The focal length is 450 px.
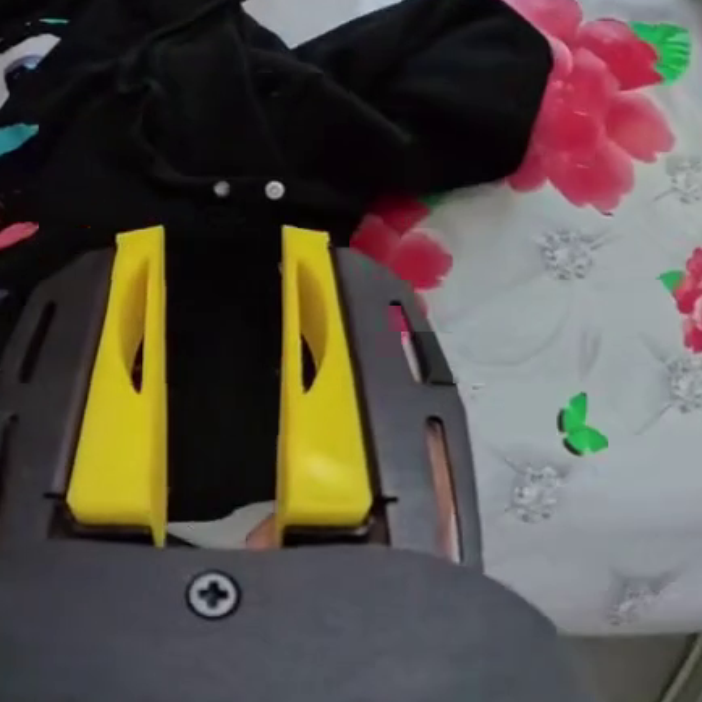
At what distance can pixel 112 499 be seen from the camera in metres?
0.060

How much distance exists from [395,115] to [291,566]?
26.0cm

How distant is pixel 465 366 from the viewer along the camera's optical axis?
0.911 ft

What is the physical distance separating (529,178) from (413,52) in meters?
0.112

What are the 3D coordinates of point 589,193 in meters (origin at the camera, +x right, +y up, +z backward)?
(0.166, 0.093, -0.282)

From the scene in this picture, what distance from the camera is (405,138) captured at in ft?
0.792

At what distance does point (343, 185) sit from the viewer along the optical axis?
269 mm

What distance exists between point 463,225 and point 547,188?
6.5 centimetres

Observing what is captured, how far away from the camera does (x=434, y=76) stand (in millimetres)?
244

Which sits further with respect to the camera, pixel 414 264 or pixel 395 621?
pixel 414 264

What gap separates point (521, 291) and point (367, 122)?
5.46 inches

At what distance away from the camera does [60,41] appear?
261 mm

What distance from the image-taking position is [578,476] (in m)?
0.264

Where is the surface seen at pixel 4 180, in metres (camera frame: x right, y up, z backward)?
(-0.278, 0.132, -0.272)

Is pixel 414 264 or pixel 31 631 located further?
pixel 414 264

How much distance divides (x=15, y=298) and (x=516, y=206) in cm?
37.6

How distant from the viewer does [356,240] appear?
29.2 cm

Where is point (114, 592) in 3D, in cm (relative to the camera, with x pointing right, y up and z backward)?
(-2.5, -3.1, -4.6)

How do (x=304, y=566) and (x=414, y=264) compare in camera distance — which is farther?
(x=414, y=264)

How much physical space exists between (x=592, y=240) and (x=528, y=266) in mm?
50

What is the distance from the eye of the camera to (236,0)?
288 millimetres
